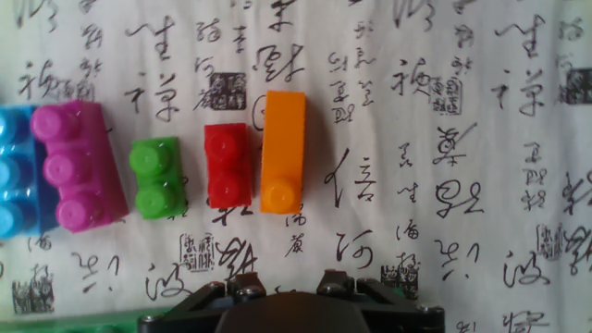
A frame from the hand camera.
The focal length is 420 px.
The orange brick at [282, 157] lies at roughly 314 millimeters from the camera.
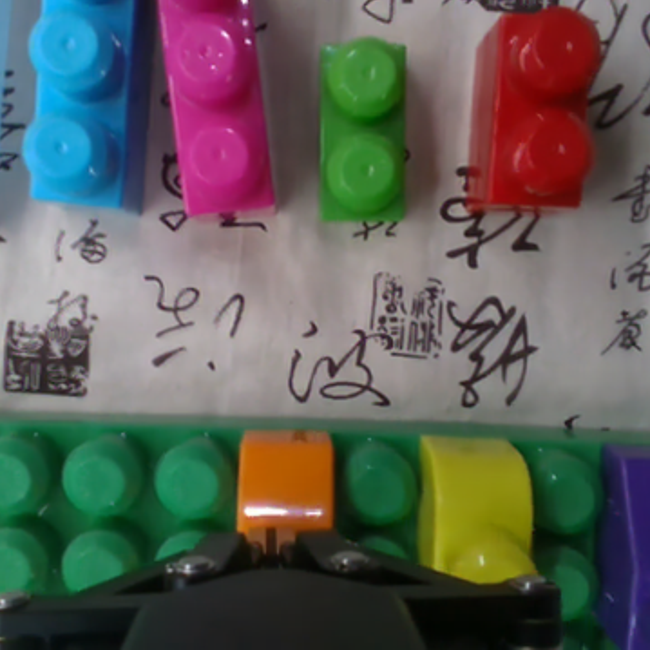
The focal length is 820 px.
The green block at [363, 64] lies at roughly 273 millimeters from the camera.
